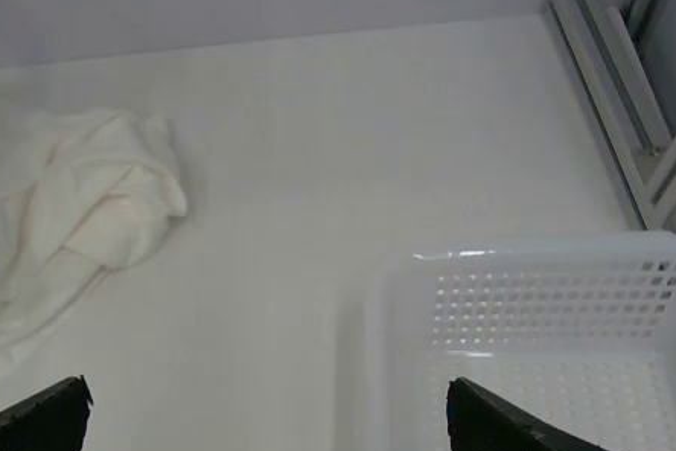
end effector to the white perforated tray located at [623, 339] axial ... 0.191 metres
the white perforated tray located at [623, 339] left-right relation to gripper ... right
